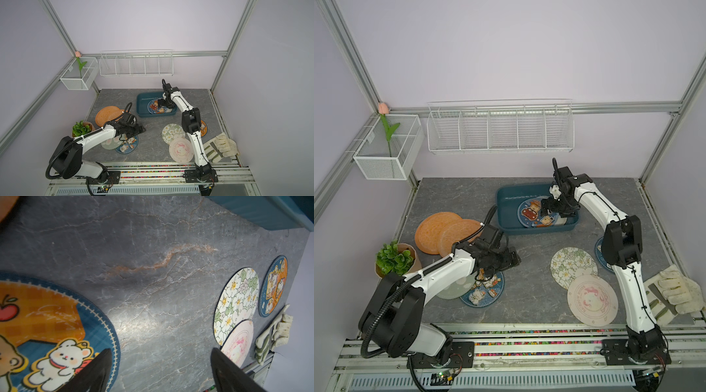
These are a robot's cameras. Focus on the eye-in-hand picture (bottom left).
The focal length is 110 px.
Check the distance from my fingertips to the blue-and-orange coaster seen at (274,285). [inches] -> 17.0 inches
